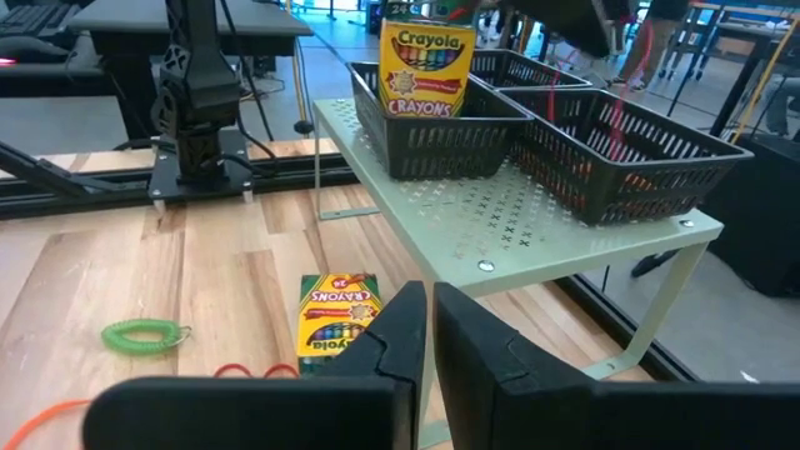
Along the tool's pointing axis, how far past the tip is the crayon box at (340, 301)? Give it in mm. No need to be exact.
That'd be 225 mm.
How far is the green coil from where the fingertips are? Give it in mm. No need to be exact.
322 mm away.
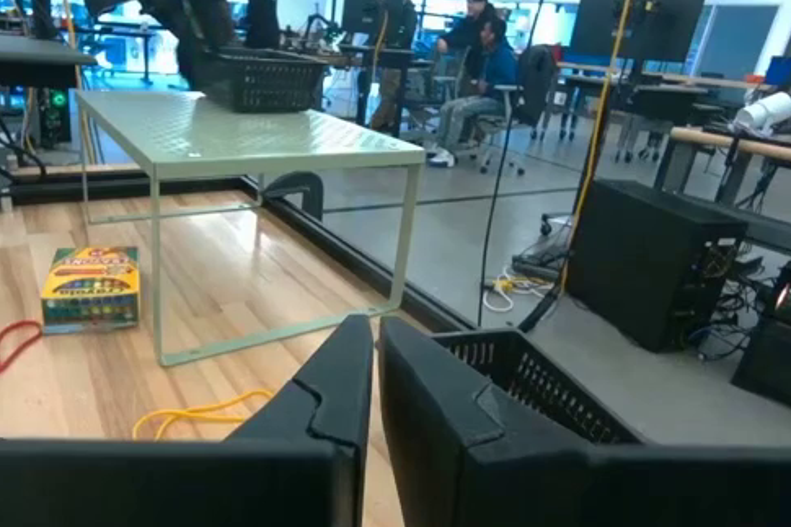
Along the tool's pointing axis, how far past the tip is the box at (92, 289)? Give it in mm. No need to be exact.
That'd be 295 mm.
